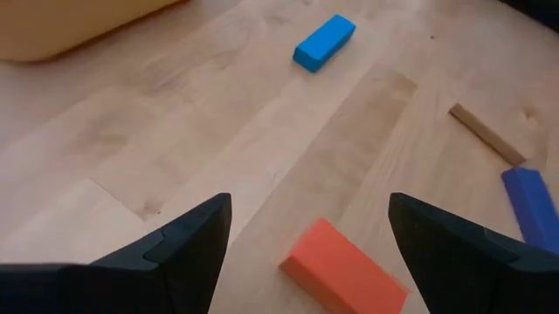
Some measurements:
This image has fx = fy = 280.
[request] Which of the blue brick @ (325, 42) or the orange-red block @ (328, 266) would a ball rolled straight from the camera at constant speed hit first, if aimed at each in turn?
[reply] The orange-red block
[request] If you cropped rows off the bottom of the photo one at a time, which of the blue brick @ (325, 42) or the orange-red block @ (328, 266) would disappear first?
[reply] The orange-red block
[request] Would a stick that only spans the distance from the camera to the orange-red block @ (328, 266) be long enough to touch the blue brick @ (325, 42) from the camera?
[reply] No
